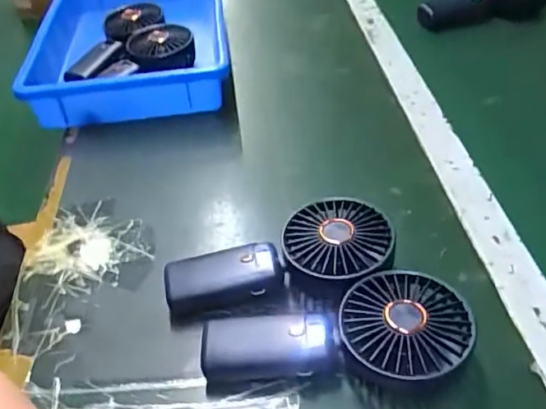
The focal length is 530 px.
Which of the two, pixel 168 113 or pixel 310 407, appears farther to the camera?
pixel 168 113

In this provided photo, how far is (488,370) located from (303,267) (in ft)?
0.49

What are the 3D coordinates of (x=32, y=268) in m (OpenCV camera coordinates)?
(-0.218, 0.058, 0.468)

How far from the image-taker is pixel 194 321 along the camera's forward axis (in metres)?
0.41

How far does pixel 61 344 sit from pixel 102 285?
62 mm

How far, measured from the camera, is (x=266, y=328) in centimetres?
38.0

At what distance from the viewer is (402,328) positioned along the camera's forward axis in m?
0.35

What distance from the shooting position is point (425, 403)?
1.214 ft

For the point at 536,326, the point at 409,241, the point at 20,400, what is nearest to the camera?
the point at 20,400

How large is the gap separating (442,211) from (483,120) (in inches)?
22.42

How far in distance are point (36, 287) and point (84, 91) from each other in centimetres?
25.7

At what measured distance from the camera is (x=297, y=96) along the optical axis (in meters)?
0.80

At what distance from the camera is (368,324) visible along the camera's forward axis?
0.36m

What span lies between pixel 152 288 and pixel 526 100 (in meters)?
0.79

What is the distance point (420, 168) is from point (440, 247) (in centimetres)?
9.8

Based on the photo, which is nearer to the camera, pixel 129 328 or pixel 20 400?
pixel 20 400

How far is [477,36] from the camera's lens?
0.84 m

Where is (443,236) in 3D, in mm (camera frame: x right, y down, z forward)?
(149, 29, 482)

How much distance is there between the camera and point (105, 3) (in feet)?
2.84

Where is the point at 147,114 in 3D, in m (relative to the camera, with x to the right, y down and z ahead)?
(-0.153, -0.108, 0.639)

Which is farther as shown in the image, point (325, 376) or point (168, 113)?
point (168, 113)

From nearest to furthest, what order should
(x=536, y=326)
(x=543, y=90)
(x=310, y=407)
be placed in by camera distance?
(x=310, y=407), (x=536, y=326), (x=543, y=90)

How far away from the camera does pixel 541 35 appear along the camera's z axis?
34.19 inches
